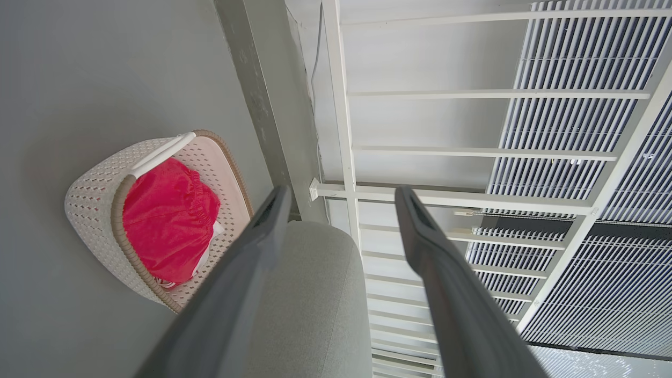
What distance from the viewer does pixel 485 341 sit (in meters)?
0.055

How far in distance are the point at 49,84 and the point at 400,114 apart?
3.189ft

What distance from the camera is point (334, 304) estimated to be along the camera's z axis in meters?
0.602

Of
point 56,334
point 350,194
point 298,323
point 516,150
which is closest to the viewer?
point 56,334

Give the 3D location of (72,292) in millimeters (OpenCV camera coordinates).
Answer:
(-382, 152, 360)

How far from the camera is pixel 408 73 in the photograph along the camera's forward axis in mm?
941

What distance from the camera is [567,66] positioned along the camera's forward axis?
637 mm

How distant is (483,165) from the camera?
102.5 cm

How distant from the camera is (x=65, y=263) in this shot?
35.0 cm

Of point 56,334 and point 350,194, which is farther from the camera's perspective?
point 350,194

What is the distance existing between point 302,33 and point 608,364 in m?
2.237

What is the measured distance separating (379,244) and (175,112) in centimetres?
108.1

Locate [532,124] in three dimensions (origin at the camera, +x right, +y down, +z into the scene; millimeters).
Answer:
(570, -186, 745)

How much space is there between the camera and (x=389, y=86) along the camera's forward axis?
0.985 meters

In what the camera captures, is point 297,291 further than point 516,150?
No

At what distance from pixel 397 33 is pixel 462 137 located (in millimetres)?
467

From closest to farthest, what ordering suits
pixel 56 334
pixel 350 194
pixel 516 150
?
pixel 56 334
pixel 516 150
pixel 350 194

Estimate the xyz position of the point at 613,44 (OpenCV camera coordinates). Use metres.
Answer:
(0.668, -0.346, 0.583)

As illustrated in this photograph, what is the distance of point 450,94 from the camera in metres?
0.708

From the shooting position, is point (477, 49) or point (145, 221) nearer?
point (145, 221)

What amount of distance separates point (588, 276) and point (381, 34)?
1260mm

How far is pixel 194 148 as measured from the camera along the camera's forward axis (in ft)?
1.479

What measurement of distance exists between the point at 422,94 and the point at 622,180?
28.84 inches
